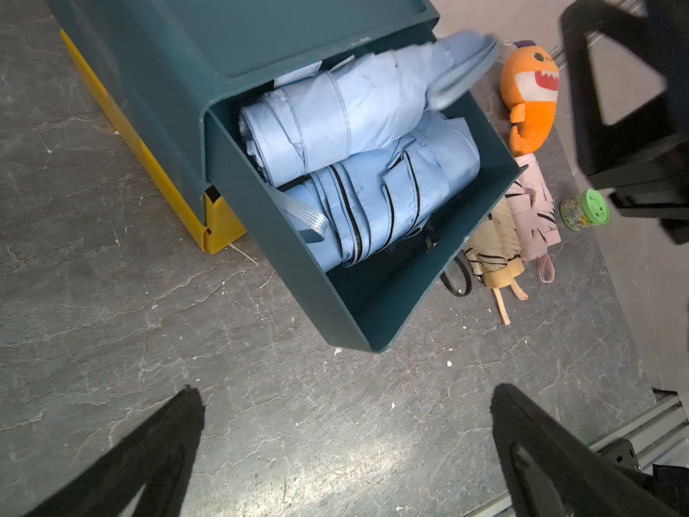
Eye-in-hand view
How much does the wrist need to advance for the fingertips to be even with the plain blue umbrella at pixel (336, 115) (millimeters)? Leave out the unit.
112
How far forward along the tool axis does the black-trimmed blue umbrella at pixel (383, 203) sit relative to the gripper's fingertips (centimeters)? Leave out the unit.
11.2
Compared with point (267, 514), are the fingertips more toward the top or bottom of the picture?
Top
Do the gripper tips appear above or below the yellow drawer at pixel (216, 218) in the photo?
Below
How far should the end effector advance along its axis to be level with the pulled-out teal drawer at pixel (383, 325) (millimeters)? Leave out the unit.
57
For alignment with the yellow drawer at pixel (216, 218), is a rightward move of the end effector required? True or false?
False
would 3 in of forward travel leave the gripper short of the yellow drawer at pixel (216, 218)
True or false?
True
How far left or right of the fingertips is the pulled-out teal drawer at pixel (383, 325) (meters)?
0.019 right
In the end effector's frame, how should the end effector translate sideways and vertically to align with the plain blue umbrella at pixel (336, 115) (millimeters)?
6 left, 70 up
